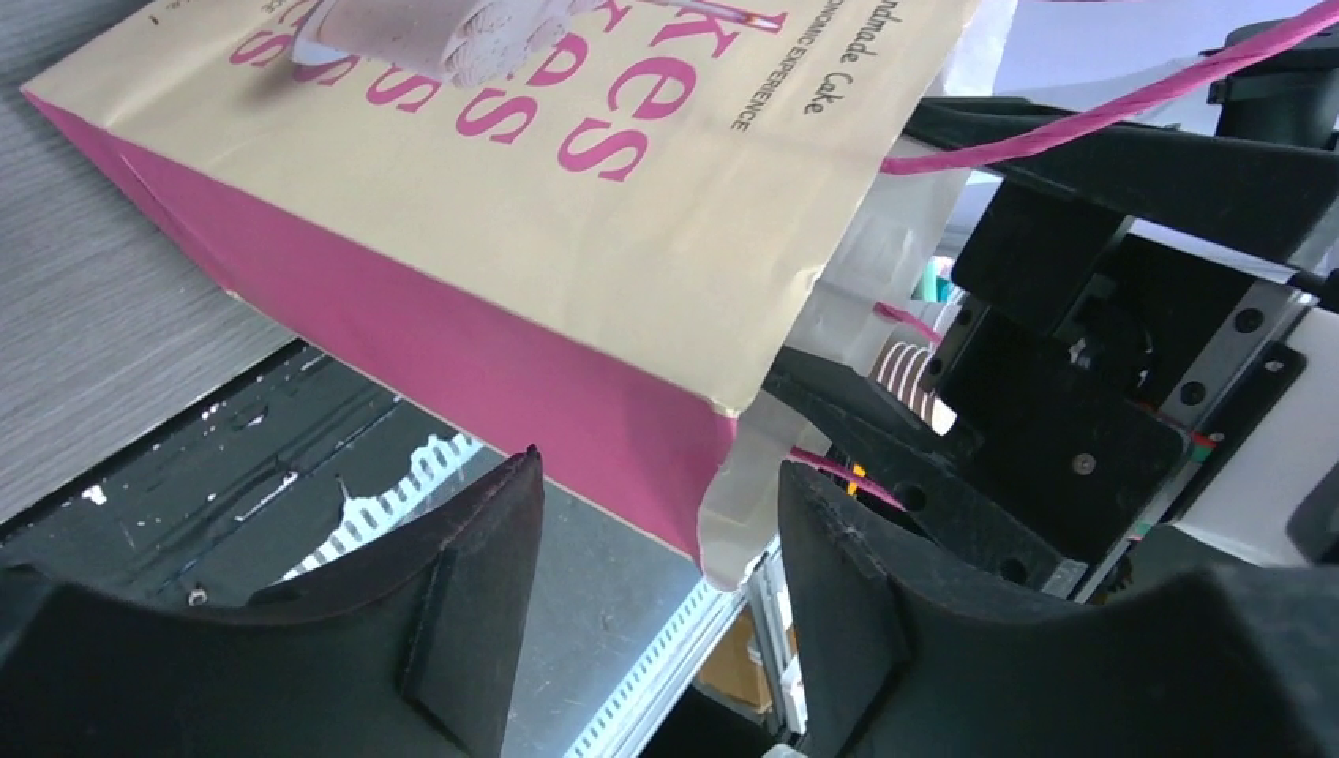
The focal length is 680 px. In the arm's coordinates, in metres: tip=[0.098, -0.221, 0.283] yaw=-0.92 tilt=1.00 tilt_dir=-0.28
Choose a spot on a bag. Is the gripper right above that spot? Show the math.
Bag: pixel (542, 240)
Spot straight below the gripper: (197, 295)
Offset right in the image ≈ 0.008 m
Offset up in the image ≈ 0.044 m
Image right, in the arm's axes = (cos(yaw), sin(yaw)) = (cos(-0.92), sin(-0.92)) = (0.606, -0.796)
Image up, in the arm's axes = (-sin(yaw), cos(yaw)) = (0.796, 0.606)
Move = offset right × image right + offset up × image up = 0.008 × (0.606, -0.796) + 0.044 × (0.796, 0.606) = (0.040, 0.020) m
Target = tip + move = (0.098, -0.221) + (0.040, 0.020) = (0.138, -0.201) m
Distance to move = √(0.040² + 0.020²) = 0.045 m
Lined up (within 0.02 m)? 0.045 ≥ 0.02, so no
